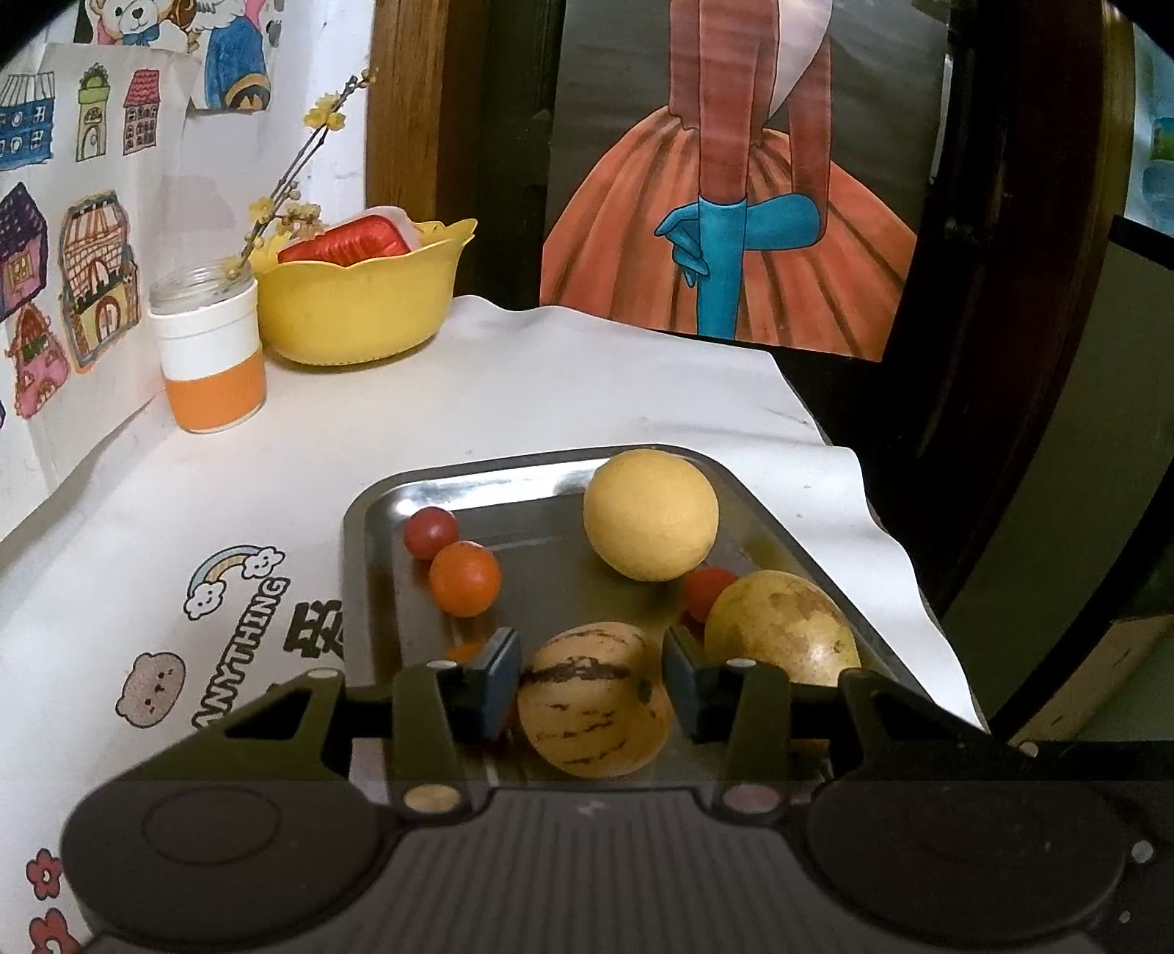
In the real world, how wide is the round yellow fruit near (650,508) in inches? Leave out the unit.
2.2
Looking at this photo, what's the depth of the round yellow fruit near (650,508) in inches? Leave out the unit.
8.5
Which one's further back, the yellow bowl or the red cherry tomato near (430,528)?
yellow bowl
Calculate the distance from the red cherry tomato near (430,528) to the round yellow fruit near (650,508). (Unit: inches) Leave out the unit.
3.8
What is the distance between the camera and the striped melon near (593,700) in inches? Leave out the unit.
5.6
